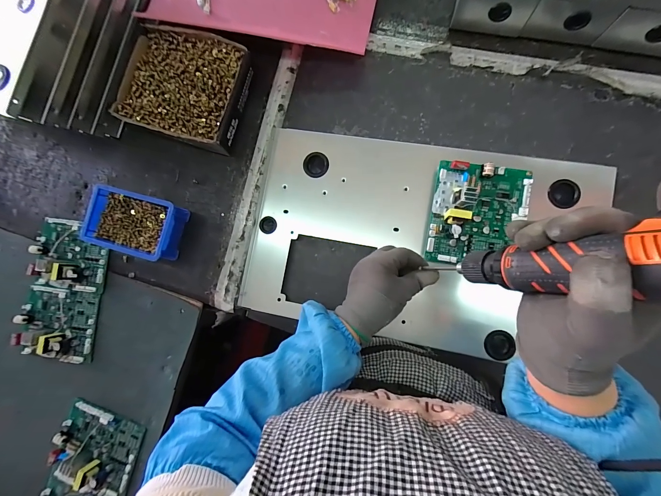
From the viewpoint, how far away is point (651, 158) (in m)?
0.44

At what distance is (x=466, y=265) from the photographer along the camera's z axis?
11.30 inches

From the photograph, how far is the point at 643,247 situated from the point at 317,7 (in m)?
0.55

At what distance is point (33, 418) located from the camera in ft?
1.91

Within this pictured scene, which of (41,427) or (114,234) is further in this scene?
(41,427)

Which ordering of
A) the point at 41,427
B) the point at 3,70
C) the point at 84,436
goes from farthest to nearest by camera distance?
the point at 41,427 → the point at 84,436 → the point at 3,70

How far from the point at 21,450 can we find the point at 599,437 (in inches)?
37.38

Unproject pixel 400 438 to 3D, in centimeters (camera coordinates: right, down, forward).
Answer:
(4.6, 12.7, 19.5)

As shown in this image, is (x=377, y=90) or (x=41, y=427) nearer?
(x=377, y=90)

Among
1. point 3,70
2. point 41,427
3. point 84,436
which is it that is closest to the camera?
point 3,70

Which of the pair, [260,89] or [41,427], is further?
[41,427]

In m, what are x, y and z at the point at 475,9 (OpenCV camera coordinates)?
(0.235, -0.385, 0.474)

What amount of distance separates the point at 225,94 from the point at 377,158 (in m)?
0.28

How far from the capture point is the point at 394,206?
0.46 meters

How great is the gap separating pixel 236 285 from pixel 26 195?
45.4 centimetres

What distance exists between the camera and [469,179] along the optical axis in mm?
424

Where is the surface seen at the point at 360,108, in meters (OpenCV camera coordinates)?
(0.051, -0.237, 0.499)

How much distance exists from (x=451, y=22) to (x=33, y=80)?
65.1cm

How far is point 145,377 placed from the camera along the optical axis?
495mm

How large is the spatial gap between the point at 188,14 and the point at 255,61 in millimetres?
139

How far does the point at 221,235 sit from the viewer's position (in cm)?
50.8

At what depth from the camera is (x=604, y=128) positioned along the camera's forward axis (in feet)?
1.49

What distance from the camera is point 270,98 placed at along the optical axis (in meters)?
0.53
